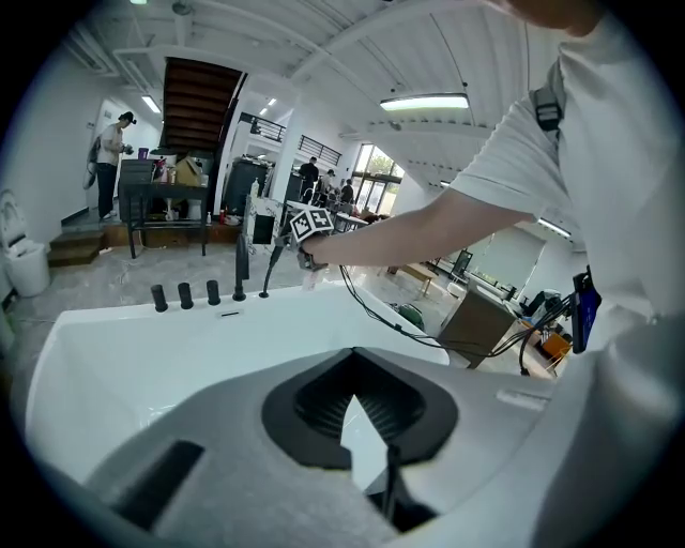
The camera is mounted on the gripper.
Q1. Say the depth of the surface at x=330, y=240. A rough figure will do. Answer in a sentence.
A1. In this image, the depth of the surface at x=330, y=240 is roughly 0.4 m.

Q2. Say the depth of the surface at x=197, y=246. A rough figure will do. Answer in a sentence.
A2. In this image, the depth of the surface at x=197, y=246 is roughly 1.8 m.

Q3. Say the depth of the surface at x=262, y=179. A rough figure will do. Answer in a sentence.
A3. In this image, the depth of the surface at x=262, y=179 is roughly 2.4 m.

Q4. Say the depth of the surface at x=215, y=208. A rough figure will do. Answer in a sentence.
A4. In this image, the depth of the surface at x=215, y=208 is roughly 2.1 m.

